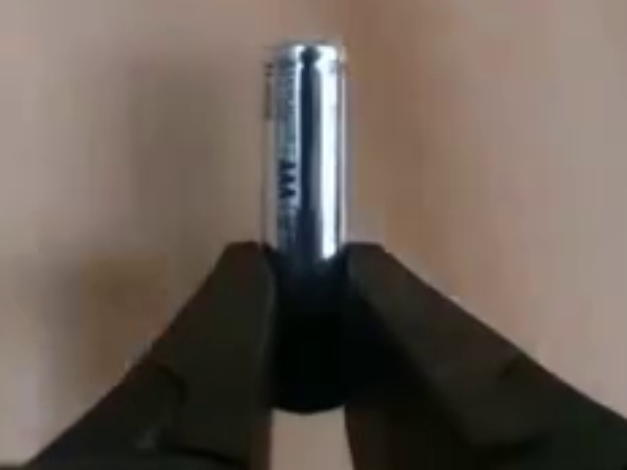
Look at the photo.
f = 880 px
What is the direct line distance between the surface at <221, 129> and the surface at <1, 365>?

0.046 m

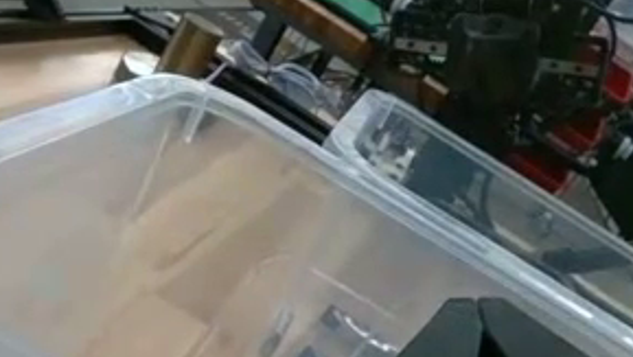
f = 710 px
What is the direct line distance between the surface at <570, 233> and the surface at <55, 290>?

0.301 m

